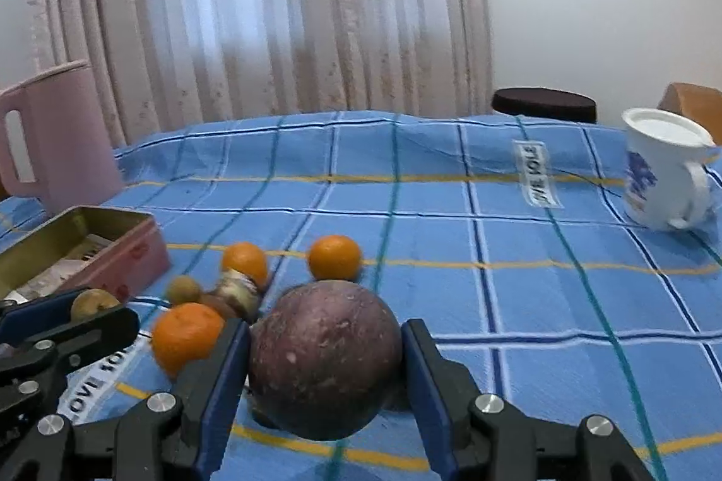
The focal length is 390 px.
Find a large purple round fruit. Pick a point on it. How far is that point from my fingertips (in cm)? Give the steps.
Where the fingertips would meet: at (324, 334), depth ≈ 12.9 cm
Large purple round fruit: at (325, 362), depth ≈ 9.5 cm
Ahead = object depth - fingertip depth = 9.5 - 12.9 = -3.4 cm
Right of the fingertips ≈ 0.0 cm
Down from the fingertips ≈ -0.2 cm
Distance = sqrt(ahead^2 + right^2 + down^2) = sqrt((-3.4)^2 + 0.0^2 + (-0.2)^2) = 3.4 cm
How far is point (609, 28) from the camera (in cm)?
161.0
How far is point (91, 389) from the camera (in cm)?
19.3
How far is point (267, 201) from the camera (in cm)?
42.0
